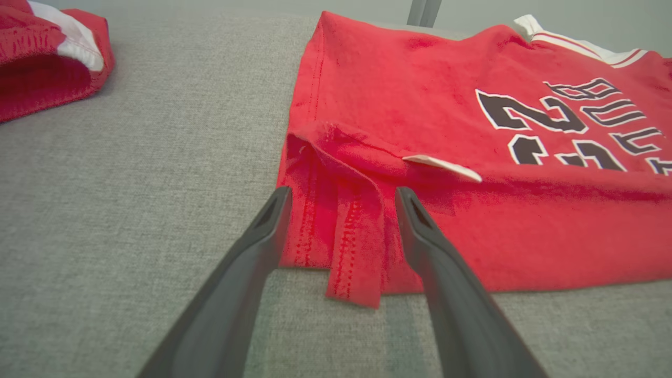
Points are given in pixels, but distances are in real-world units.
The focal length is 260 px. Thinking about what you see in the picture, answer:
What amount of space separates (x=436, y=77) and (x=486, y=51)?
6.2 cm

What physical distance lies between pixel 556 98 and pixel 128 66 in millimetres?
339

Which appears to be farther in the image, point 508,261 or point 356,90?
point 356,90

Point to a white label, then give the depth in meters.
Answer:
(441,164), 0.129 meters

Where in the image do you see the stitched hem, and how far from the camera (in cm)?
(347,252), 11.3 cm

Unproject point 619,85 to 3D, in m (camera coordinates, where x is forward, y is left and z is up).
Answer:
(0.221, -0.262, 0.089)

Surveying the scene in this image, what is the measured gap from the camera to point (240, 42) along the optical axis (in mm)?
229

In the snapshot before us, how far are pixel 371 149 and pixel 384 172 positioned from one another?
14mm

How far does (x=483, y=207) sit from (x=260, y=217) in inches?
4.42

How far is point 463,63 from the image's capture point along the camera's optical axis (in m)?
0.204

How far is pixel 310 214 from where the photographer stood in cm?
12.4

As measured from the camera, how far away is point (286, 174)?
134 mm

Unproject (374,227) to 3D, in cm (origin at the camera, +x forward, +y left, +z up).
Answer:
(11.8, -1.8, -2.1)

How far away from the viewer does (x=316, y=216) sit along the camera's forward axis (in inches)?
4.88

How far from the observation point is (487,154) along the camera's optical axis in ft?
0.507

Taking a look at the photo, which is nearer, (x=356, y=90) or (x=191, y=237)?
(x=191, y=237)

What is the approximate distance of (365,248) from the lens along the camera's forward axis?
114 millimetres

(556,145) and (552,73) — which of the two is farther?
(552,73)

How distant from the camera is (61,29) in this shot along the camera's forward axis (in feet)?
0.513
